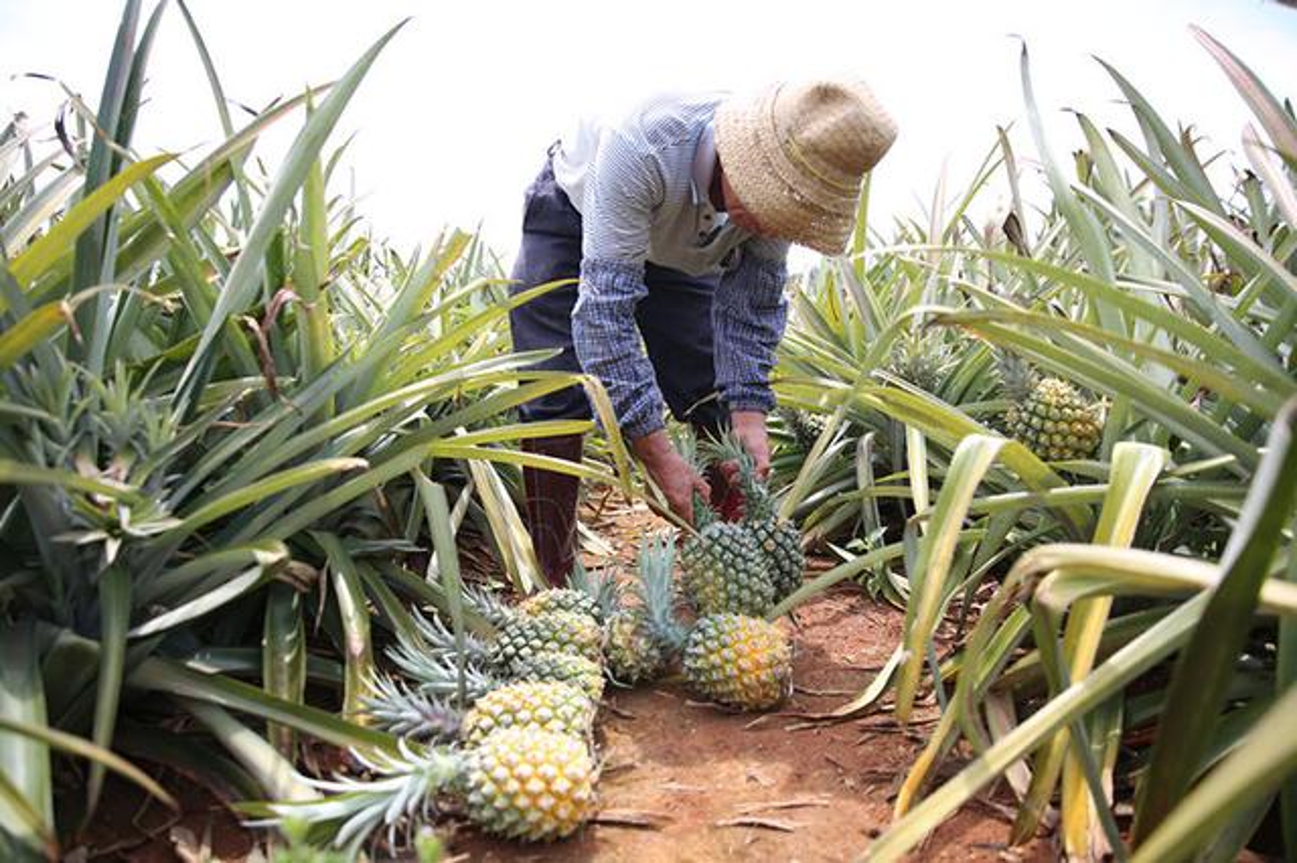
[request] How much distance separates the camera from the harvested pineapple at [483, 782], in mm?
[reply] 1566 mm.
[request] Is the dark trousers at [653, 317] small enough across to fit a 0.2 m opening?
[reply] No.
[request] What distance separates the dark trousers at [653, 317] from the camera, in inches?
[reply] 102.9 in.
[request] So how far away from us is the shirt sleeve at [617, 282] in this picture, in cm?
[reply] 213.1 cm.
